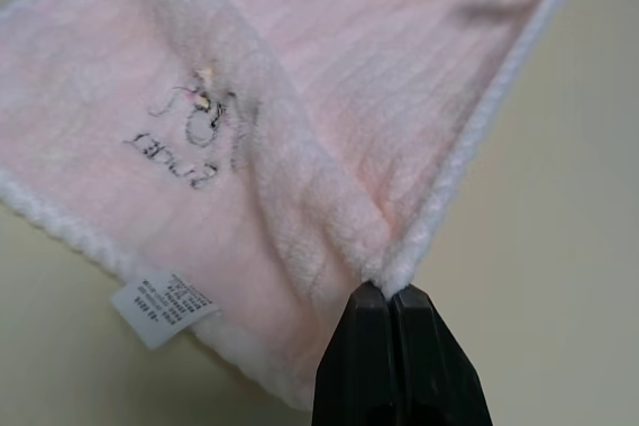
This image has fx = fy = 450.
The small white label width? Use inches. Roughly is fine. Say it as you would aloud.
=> One inch.
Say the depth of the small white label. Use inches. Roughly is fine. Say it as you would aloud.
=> Six inches.
